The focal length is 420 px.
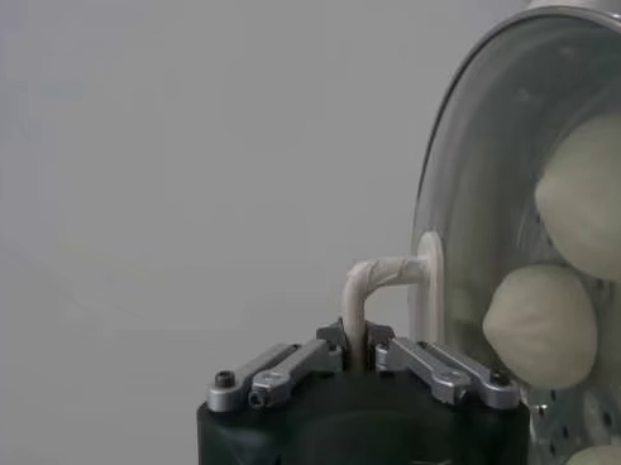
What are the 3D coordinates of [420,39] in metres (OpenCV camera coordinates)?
(0.140, -0.245, 0.523)

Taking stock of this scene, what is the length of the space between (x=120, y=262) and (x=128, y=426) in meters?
0.191

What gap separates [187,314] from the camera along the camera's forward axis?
0.498 meters

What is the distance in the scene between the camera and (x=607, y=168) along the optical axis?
0.167 meters

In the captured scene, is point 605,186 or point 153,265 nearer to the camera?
point 605,186

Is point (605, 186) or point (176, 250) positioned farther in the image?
point (176, 250)

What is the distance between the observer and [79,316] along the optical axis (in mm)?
491

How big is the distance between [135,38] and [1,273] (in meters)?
0.318

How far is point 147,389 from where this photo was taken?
492 mm

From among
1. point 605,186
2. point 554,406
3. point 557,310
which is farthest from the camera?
point 554,406

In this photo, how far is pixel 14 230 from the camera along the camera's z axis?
49.3 cm

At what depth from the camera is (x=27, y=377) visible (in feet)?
1.589

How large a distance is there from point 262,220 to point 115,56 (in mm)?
267

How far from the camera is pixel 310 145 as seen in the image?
515 mm

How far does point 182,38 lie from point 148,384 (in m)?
0.418

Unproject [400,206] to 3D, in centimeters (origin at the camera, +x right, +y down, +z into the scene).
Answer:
(11.2, -3.2, 51.3)

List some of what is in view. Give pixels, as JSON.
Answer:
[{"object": "cover", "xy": [516, 152]}]

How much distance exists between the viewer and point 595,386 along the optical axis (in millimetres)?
227
